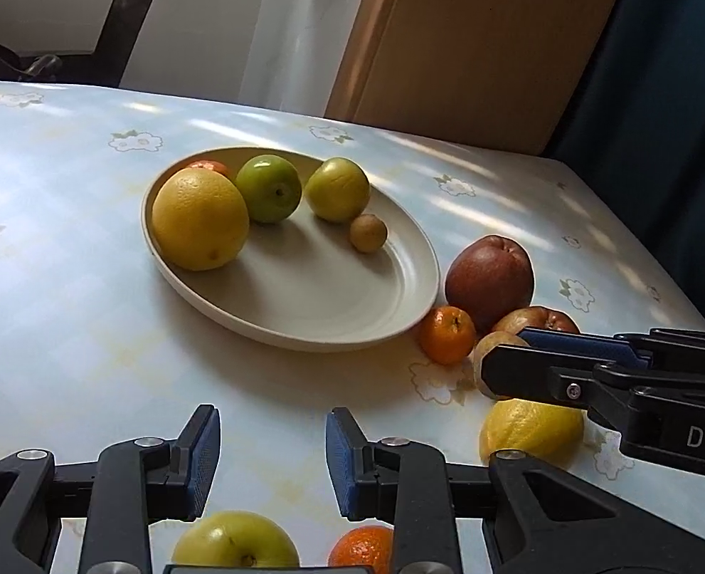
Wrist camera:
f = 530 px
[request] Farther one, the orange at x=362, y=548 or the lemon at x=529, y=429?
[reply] lemon
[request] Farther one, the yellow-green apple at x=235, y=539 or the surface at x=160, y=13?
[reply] surface at x=160, y=13
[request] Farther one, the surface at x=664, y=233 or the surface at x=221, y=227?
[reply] surface at x=664, y=233
